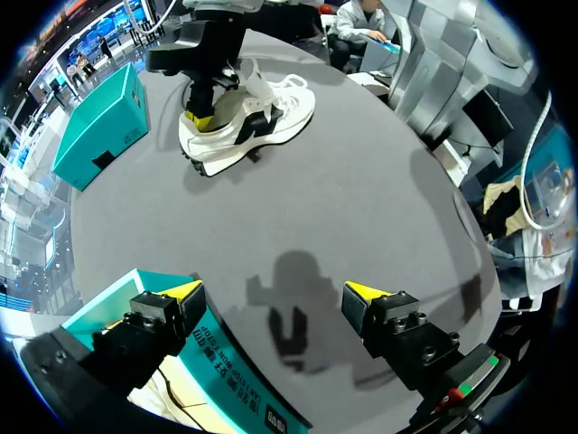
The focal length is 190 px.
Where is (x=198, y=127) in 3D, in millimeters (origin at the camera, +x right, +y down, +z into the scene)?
(-132, -138, 252)

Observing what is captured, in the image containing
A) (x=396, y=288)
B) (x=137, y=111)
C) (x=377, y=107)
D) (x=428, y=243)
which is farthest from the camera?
(x=377, y=107)

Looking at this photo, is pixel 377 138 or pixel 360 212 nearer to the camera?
pixel 360 212

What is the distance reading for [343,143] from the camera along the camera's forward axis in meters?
0.37

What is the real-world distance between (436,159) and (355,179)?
284 mm

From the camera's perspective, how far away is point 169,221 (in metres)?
0.31

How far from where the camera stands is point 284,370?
0.23 meters

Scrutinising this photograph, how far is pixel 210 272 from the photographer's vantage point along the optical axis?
0.924ft

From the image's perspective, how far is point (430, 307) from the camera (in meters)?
0.26

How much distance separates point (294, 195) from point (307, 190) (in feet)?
0.08

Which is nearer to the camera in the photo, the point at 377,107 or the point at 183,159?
the point at 183,159

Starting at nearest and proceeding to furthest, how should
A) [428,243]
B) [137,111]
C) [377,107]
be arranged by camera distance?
1. [428,243]
2. [137,111]
3. [377,107]

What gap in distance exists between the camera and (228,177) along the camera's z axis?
1.102 ft

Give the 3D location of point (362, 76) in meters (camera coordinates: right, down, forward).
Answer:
(0.456, -0.803, 0.809)

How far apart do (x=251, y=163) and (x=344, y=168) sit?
17.7 centimetres

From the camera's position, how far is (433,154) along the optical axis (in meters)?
0.37

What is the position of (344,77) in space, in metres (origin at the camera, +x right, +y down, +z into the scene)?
(0.192, -0.435, 0.460)

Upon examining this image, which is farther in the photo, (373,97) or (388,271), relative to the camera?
(373,97)

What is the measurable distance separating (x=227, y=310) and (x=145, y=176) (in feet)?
1.07

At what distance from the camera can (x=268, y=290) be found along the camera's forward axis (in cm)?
27.5

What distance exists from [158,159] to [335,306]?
459mm

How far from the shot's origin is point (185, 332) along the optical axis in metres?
0.07

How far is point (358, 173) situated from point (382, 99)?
0.76 m
